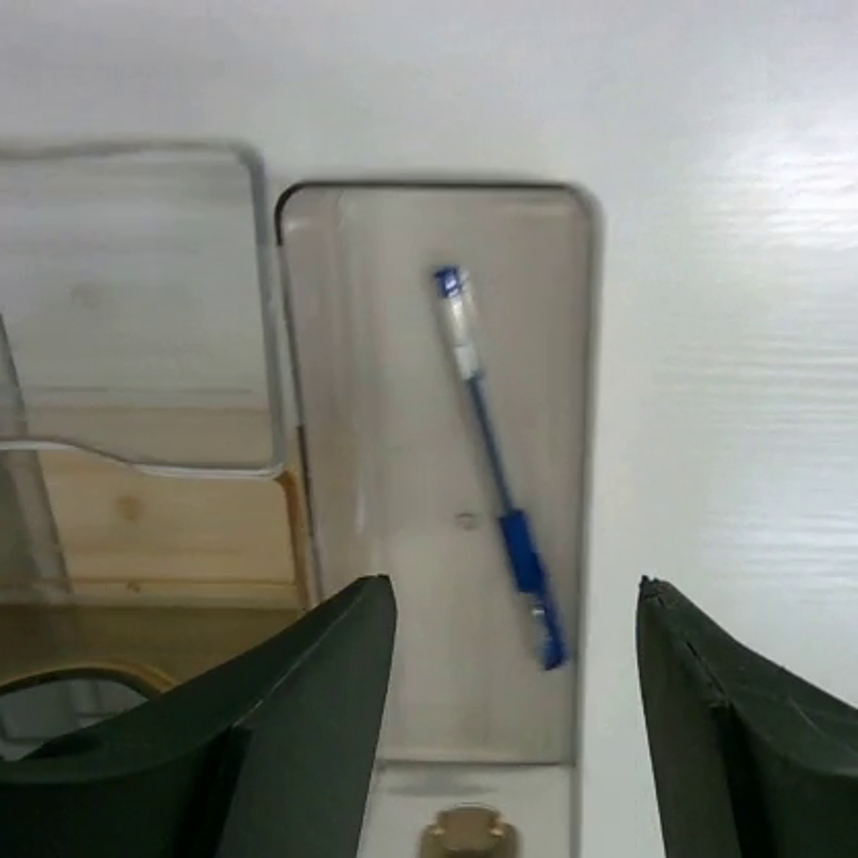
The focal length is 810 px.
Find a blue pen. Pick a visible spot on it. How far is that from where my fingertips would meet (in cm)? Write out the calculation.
Where the fingertips would meet: pixel (507, 596), depth ≈ 14.9 cm
Blue pen: pixel (450, 279), depth ≈ 25.1 cm
Forward = object depth − fingertip depth = 25.1 − 14.9 = 10.2 cm
Right of the fingertips ≈ -2.2 cm
Down from the fingertips ≈ -8.6 cm
Total distance = √(forward² + right² + down²) = √(10.2² + (-2.2)² + (-8.6)²) = 13.5 cm
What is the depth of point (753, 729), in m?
0.077
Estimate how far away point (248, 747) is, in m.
0.083
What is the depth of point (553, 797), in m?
0.335
